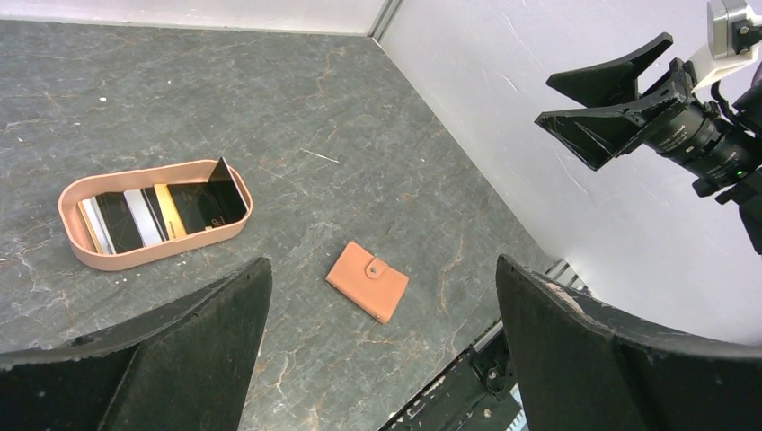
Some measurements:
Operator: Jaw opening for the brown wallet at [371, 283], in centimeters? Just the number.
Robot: 10.3
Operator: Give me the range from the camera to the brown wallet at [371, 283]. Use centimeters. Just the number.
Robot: 54.7
